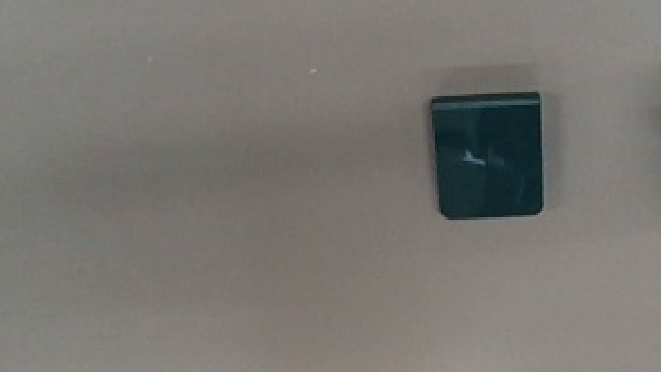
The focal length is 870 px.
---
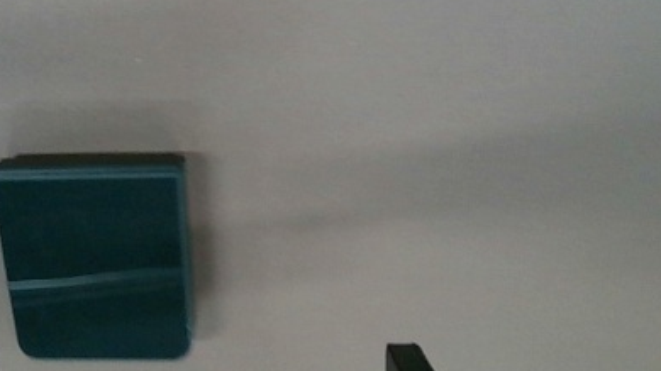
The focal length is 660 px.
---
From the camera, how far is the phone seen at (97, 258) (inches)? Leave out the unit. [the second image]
9.5
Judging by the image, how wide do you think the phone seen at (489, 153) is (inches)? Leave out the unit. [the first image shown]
2.8
